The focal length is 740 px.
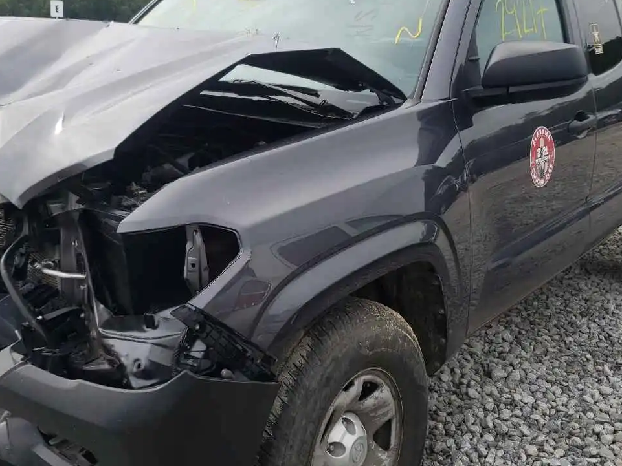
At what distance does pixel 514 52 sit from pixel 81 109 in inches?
54.3

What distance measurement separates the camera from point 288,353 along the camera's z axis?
1855mm

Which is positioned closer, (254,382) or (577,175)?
(254,382)

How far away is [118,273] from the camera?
1813 mm

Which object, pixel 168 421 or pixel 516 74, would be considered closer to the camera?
pixel 168 421

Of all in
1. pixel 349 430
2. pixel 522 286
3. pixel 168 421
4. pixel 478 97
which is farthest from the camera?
pixel 522 286

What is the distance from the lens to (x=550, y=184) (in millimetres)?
2977

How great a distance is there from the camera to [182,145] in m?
2.32

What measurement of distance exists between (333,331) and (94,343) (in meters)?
0.62

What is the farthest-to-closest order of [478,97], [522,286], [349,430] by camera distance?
[522,286], [478,97], [349,430]

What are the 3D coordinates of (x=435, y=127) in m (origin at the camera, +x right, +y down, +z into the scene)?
(0.39, -0.33, 2.35)

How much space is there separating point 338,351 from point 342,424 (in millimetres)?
255

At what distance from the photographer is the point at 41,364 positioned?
5.54 ft

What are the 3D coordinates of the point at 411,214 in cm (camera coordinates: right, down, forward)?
(29, -5, 214)

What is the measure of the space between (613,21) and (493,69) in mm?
1718

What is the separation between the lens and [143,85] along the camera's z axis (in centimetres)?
206

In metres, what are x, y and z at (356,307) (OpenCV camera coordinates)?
(0.13, 0.21, 2.08)

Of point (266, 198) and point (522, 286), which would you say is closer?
point (266, 198)

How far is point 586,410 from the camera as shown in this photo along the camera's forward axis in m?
3.25

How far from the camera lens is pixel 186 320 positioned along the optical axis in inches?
63.7

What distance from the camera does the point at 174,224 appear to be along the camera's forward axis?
1692 millimetres

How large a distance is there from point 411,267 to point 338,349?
52cm

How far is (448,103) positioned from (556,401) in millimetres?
1612
